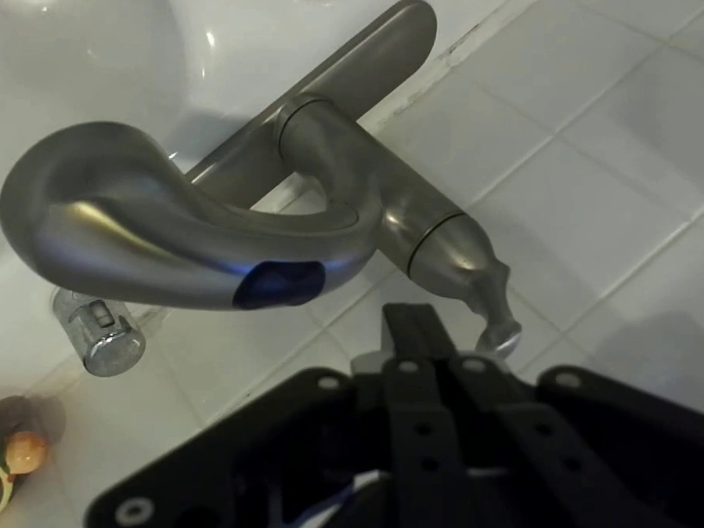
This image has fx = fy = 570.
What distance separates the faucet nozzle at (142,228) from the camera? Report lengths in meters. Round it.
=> It's roughly 0.16 meters from the lens.
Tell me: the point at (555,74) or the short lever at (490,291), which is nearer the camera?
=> It looks like the short lever at (490,291) is nearer.
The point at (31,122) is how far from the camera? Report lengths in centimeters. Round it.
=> The camera is 43 centimeters from the point at (31,122).
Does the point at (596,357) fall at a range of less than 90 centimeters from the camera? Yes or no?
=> yes
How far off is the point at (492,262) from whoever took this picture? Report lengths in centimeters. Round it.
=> Roughly 33 centimeters from the viewpoint.
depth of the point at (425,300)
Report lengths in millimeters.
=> 411 millimeters from the camera.
